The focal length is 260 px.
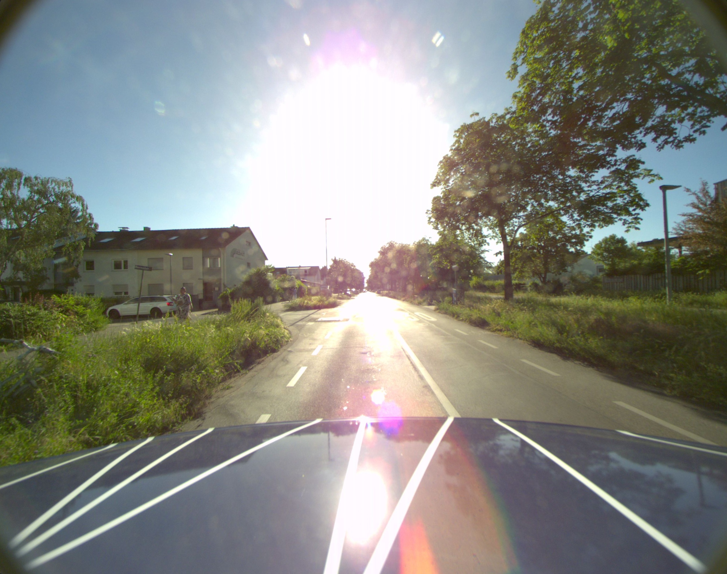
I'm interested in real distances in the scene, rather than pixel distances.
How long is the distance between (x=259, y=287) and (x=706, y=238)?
1121 inches

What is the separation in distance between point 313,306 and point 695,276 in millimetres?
21855

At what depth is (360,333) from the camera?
31.3 feet

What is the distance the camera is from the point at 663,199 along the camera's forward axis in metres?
8.88

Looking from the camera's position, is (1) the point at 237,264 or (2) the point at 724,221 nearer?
(2) the point at 724,221

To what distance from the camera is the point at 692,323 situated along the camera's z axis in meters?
6.56

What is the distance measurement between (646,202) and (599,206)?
1.94 meters

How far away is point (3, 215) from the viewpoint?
21.1m

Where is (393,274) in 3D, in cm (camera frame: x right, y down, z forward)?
(645, -340, 5709)

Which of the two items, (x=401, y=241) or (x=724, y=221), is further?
(x=401, y=241)

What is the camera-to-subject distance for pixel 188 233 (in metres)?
30.6

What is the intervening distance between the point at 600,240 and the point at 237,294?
83933mm

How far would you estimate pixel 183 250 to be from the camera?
2695 centimetres

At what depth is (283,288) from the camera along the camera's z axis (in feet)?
103

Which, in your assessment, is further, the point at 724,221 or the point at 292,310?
the point at 292,310

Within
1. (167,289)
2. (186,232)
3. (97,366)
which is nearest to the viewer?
(97,366)

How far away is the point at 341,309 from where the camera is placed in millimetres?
19176

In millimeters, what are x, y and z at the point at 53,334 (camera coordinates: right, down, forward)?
(-9618, 1383, 7880)

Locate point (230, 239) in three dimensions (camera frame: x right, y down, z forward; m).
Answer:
(-14.69, -5.50, 27.97)

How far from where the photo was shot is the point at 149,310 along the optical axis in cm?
1650

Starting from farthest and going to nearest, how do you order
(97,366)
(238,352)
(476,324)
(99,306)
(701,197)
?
1. (701,197)
2. (99,306)
3. (476,324)
4. (238,352)
5. (97,366)

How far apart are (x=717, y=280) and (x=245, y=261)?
36349 millimetres

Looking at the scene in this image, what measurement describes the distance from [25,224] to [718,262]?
1792 inches
